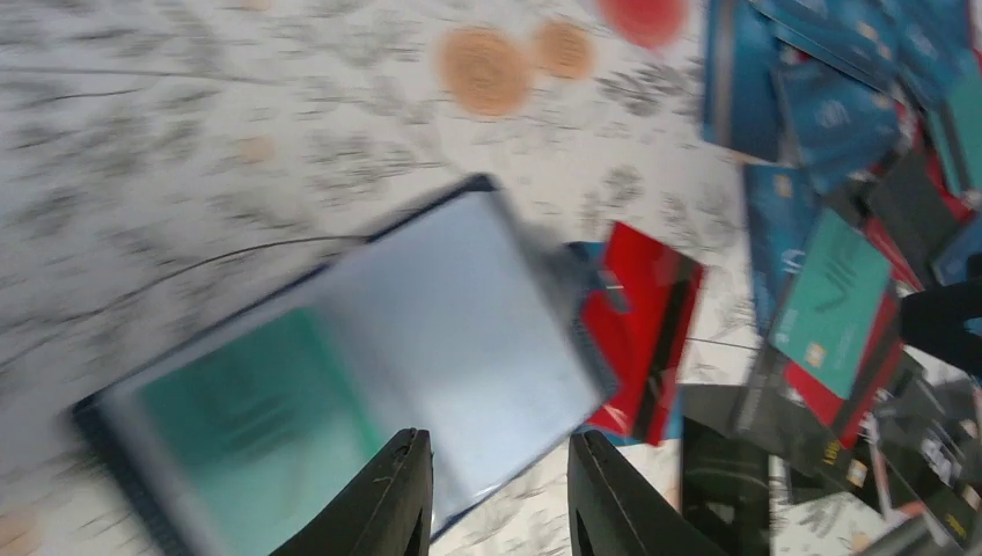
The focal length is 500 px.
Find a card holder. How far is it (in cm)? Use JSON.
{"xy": [463, 348], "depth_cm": 17.7}
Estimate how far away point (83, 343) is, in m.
0.151
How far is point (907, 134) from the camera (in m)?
0.287
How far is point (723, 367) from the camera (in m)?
0.229
